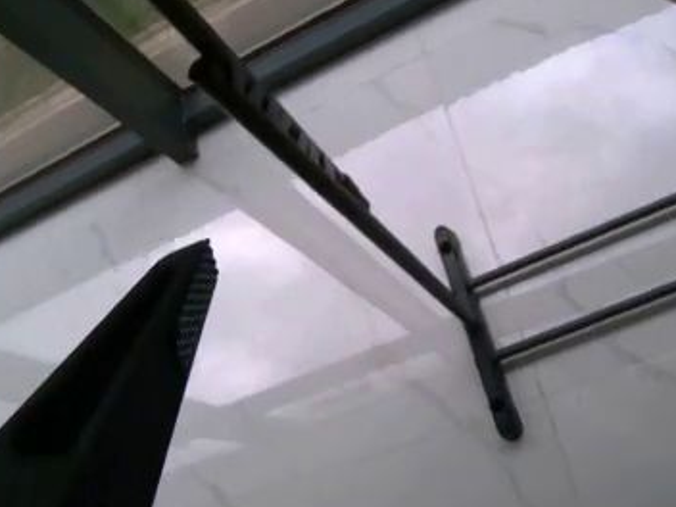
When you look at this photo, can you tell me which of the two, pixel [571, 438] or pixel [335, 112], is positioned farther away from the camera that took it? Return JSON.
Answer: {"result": "pixel [335, 112]"}
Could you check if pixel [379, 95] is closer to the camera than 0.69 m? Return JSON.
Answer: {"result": false}
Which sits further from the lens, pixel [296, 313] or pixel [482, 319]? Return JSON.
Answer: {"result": "pixel [296, 313]"}
